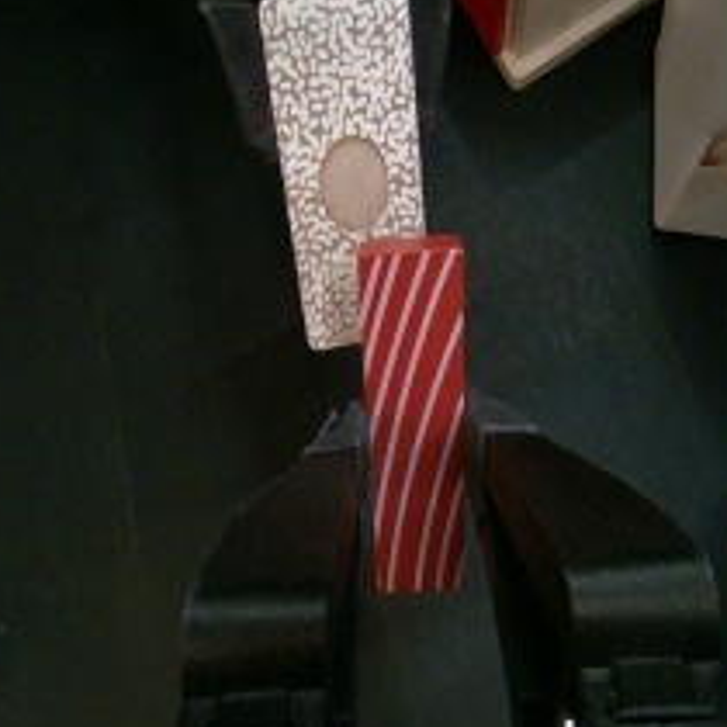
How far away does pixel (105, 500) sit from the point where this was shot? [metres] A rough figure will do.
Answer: 0.28
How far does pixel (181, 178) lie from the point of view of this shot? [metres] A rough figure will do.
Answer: 0.32
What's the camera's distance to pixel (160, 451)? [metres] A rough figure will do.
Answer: 0.28
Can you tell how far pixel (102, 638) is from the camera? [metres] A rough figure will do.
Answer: 0.26
